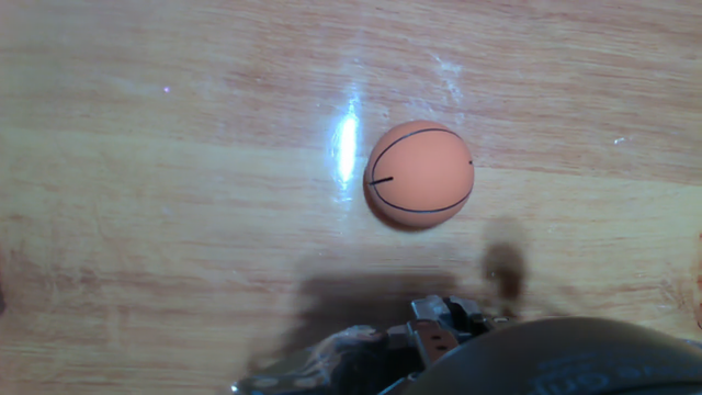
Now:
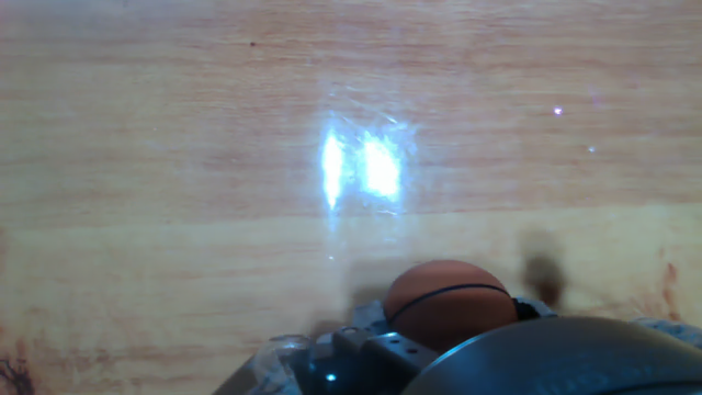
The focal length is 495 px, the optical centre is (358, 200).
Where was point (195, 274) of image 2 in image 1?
[202, 200]
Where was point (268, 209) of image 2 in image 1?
[290, 138]
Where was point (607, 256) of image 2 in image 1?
[643, 232]
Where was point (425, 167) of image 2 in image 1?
[465, 114]
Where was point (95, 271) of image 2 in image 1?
[90, 183]
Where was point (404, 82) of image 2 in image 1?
[454, 19]
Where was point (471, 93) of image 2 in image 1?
[524, 41]
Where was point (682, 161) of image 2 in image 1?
out of view
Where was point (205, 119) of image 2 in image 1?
[232, 30]
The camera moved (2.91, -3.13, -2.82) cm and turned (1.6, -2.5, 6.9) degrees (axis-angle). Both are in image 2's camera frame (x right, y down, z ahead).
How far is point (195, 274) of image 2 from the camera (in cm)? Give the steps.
Same point in image 1: (202, 200)
Lens distortion: small
Corrected for the turn = (202, 200) rotated by (-1.6, 2.5, -6.9) degrees = (227, 231)
Disparity in y = 231 - 274 = -43 px
Pixels from centre = 231 - 200 = 31 px
Depth = (focal length * move down - pixels from centre * move ahead) / disparity = (495 * (-3.13) - 31 * (-2.82)) / (-43) = (-1549.35 - (-87.42)) / (-43) = -1461.93 / (-43) = 34.0 cm
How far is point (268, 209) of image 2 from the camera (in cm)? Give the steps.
Same point in image 1: (290, 138)
Lens distortion: small
Corrected for the turn = (290, 138) rotated by (-1.6, 2.5, -6.9) degrees = (306, 159)
Disparity in y = 159 - 209 = -50 px
Pixels from centre = 159 - 200 = -41 px
Depth = (focal length * move down - pixels from centre * move ahead) / disparity = (495 * (-3.13) - (-41) * (-2.82)) / (-50) = (-1549.35 - 115.62) / (-50) = -1664.97 / (-50) = 33.3 cm
